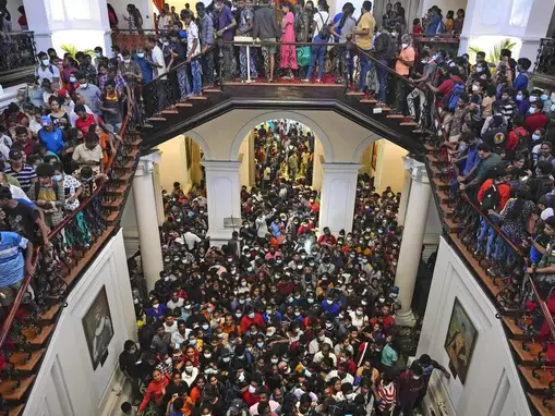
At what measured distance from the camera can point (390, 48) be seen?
29.9 ft

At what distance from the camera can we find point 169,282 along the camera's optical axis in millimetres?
9379

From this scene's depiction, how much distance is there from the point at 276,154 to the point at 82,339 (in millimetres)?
11536

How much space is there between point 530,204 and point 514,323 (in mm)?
1454

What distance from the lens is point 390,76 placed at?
9024mm

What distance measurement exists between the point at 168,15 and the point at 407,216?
8328mm

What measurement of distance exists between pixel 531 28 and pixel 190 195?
1074cm

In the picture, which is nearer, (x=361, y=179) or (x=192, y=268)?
(x=192, y=268)

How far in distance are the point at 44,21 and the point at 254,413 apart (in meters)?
9.24

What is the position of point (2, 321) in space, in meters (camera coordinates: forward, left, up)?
(4.45, 2.79, -1.16)

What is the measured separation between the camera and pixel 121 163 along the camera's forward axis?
804 cm

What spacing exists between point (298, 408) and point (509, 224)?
148 inches

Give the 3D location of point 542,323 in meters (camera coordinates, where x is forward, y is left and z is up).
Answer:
(5.05, -3.00, -1.32)

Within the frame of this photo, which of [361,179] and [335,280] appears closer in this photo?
[335,280]

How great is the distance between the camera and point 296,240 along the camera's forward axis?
11764mm

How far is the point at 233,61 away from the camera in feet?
30.1

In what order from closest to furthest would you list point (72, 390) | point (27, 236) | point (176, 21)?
point (27, 236) < point (72, 390) < point (176, 21)

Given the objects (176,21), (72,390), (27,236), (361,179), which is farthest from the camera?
(361,179)

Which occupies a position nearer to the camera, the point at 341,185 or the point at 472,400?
the point at 472,400

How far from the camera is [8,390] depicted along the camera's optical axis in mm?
4276

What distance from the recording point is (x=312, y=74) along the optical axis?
31.4 feet

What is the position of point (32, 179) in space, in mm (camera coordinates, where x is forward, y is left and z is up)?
(5630, 3145, 370)

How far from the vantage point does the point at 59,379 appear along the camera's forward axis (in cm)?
538
